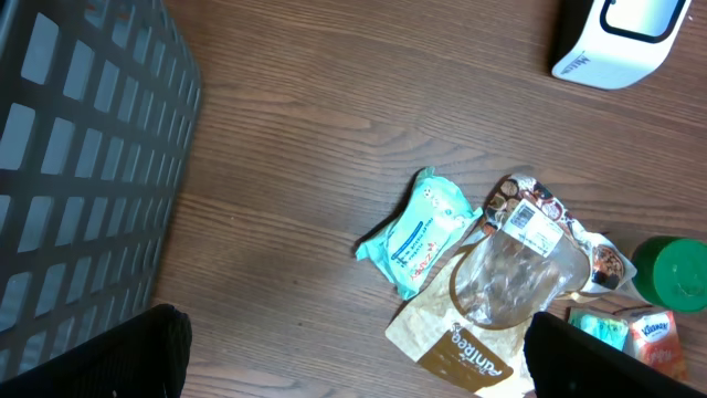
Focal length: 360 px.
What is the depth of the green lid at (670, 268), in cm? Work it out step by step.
Real span ≈ 6.2 cm
Edge pixels: (670, 238), (670, 309)
Apparent span = 309 - 238 = 71 px
Distance = focal length × real span / apparent span = 360 × 6.2 / 71 = 31.4 cm
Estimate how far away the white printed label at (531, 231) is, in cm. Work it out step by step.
Real span ≈ 3.6 cm
Edge pixels: (523, 244), (544, 215)
Apparent span = √((544 - 523)² + (244 - 215)²) = 36 px
Distance = focal length × real span / apparent span = 360 × 3.6 / 36 = 36.0 cm
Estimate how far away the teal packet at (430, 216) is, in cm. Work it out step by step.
Real span ≈ 11.6 cm
Edge pixels: (384, 274), (456, 186)
Apparent span = √((456 - 384)² + (274 - 186)²) = 114 px
Distance = focal length × real span / apparent span = 360 × 11.6 / 114 = 36.6 cm
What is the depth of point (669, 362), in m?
0.37
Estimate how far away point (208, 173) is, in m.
0.37
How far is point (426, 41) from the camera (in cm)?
39.4
